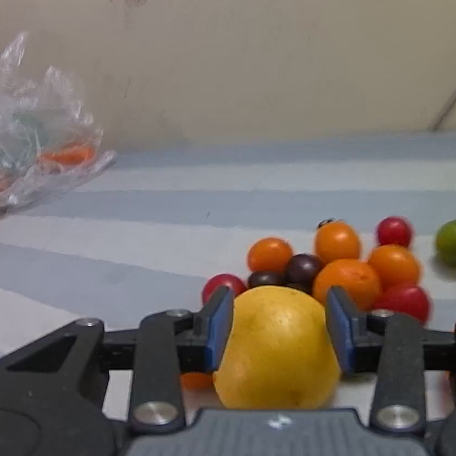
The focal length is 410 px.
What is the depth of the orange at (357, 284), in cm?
22.4
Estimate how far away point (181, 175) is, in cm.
47.1
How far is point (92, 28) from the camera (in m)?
0.506
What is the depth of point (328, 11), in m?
0.407
